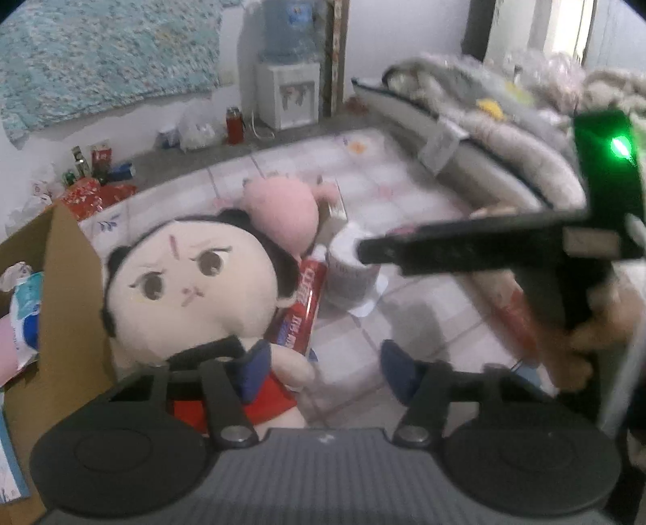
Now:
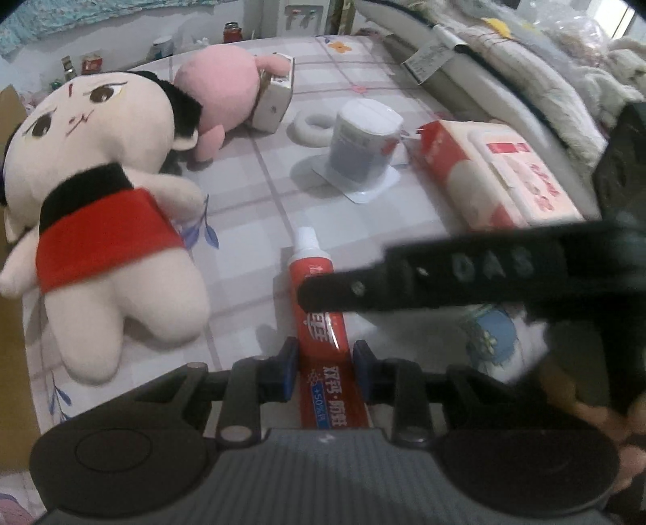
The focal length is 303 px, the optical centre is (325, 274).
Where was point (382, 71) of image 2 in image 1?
[399, 168]
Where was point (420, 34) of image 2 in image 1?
[425, 125]
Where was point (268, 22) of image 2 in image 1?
[265, 104]
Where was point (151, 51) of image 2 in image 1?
[157, 140]
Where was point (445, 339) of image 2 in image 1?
hidden
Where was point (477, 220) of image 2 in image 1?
[500, 302]
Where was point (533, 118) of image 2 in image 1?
[532, 197]
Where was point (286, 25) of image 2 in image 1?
[283, 105]
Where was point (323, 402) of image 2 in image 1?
hidden
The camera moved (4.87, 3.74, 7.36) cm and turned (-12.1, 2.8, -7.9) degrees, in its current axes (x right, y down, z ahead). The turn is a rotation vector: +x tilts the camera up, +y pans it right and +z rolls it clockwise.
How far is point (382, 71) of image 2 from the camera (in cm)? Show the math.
Same point in image 1: (399, 168)
Lens distortion: too large to triangulate
Depth ≈ 36.5 cm
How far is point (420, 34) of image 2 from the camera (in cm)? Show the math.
Same point in image 1: (425, 125)
Lens distortion: too large to triangulate
Depth ≈ 32.4 cm
